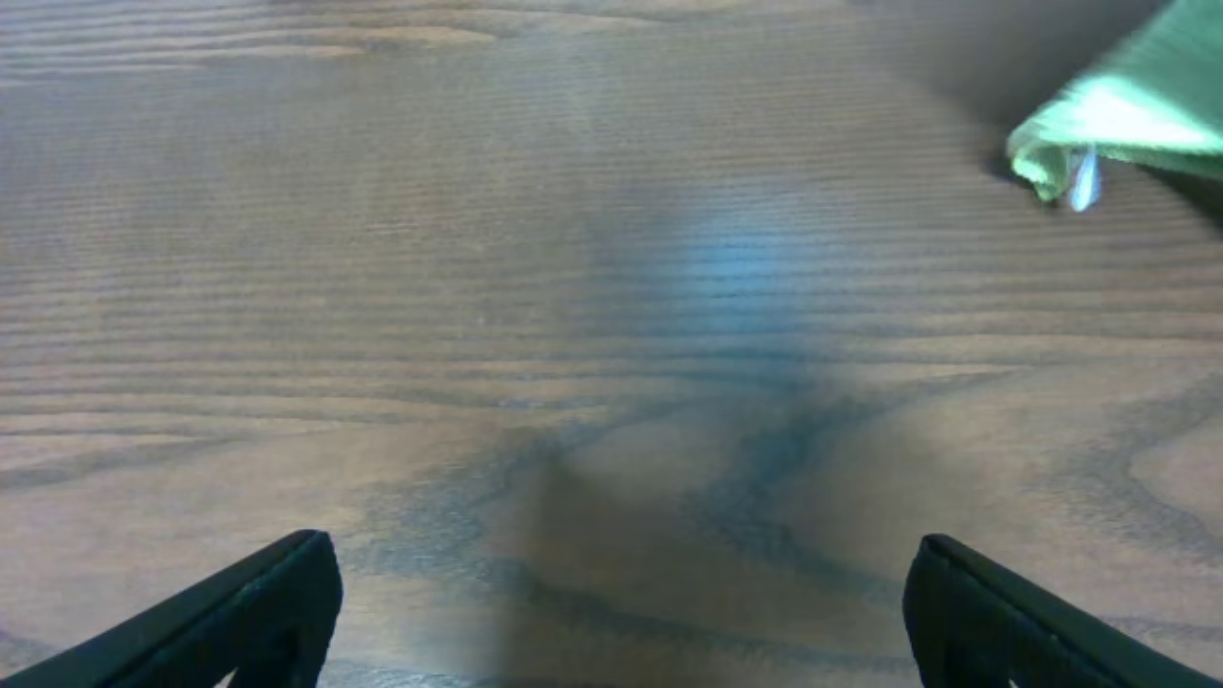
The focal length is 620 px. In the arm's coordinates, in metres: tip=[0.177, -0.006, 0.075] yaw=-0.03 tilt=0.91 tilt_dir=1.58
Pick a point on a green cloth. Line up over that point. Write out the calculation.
Green cloth: at (1136, 107)
Going straight down, the gripper lands at: (627, 604)
Gap right in the image ≈ 0.177 m
Gap up in the image ≈ 0.156 m
Image right, in the arm's axes = (cos(yaw), sin(yaw)) = (cos(-0.03), sin(-0.03)) = (1.000, -0.030)
Image up, in the arm's axes = (-sin(yaw), cos(yaw)) = (0.030, 1.000)
Move = gap right × image right + gap up × image up = 0.177 × (1.000, -0.030) + 0.156 × (0.030, 1.000) = (0.182, 0.151) m
Goal = tip + move = (0.177, -0.006) + (0.182, 0.151) = (0.359, 0.145) m
Length of the move = √(0.182² + 0.151²) = 0.236 m
Lined up before the move (within 0.02 m)? 0.236 ≥ 0.02, so no
